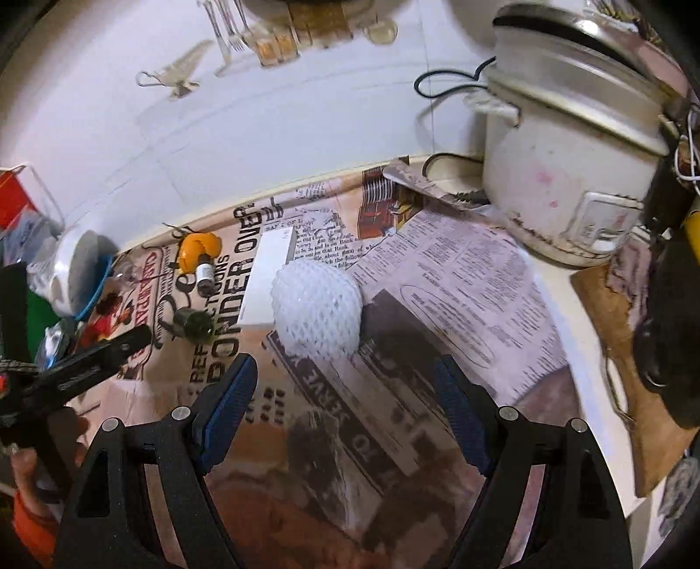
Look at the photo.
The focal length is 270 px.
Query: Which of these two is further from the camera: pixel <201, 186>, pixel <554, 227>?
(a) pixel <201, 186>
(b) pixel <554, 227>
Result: a
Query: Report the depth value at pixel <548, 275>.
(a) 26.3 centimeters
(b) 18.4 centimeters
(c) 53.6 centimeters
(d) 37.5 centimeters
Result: a
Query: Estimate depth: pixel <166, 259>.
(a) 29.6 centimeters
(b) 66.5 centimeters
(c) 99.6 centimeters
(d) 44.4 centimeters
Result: d
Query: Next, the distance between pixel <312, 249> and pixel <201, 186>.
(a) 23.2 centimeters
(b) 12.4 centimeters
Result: a
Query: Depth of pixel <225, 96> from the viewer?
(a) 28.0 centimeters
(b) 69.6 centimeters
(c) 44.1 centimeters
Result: a
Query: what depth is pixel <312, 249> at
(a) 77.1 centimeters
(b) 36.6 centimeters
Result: b
